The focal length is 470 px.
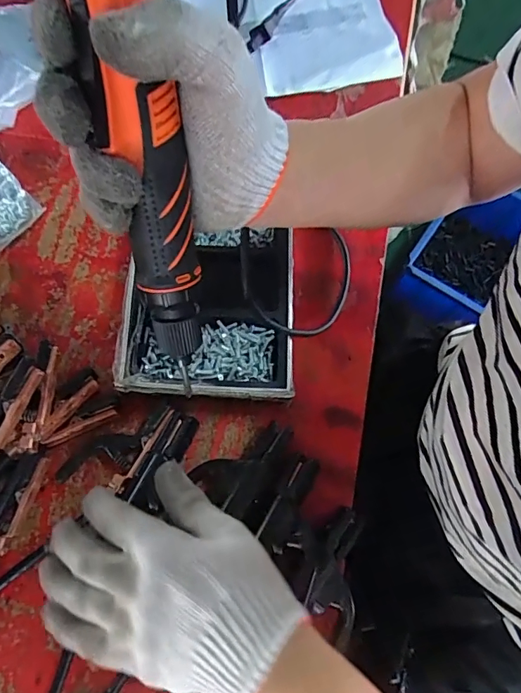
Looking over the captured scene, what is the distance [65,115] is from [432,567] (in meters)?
0.467

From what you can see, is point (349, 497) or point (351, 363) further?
point (351, 363)

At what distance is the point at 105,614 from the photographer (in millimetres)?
268

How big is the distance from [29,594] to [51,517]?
6.4 centimetres

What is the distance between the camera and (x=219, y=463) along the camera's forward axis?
39.8 centimetres

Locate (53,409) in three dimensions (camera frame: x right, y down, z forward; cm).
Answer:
(-18.2, 5.6, 38.4)

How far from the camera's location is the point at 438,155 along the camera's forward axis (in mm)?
372

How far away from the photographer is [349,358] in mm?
467

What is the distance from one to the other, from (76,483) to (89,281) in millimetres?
204

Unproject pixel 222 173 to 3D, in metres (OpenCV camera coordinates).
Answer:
(-0.023, -0.092, 0.260)

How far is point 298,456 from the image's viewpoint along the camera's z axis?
0.412 metres

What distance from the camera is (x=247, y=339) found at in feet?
1.431

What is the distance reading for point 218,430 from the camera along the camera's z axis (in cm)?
42.5

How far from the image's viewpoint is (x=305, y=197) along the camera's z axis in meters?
0.322

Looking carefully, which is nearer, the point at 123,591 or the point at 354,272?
the point at 123,591

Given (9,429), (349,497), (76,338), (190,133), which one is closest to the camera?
(190,133)

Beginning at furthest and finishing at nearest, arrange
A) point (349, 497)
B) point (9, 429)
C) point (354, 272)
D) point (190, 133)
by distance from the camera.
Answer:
1. point (354, 272)
2. point (349, 497)
3. point (9, 429)
4. point (190, 133)

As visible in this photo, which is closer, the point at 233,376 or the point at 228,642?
the point at 228,642

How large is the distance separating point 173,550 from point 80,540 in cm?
7.0

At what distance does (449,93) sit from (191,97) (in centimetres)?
24.6

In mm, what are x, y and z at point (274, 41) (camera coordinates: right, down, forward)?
(11, -367, 606)

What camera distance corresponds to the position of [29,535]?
1.227 ft

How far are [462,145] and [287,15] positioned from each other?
0.374 metres
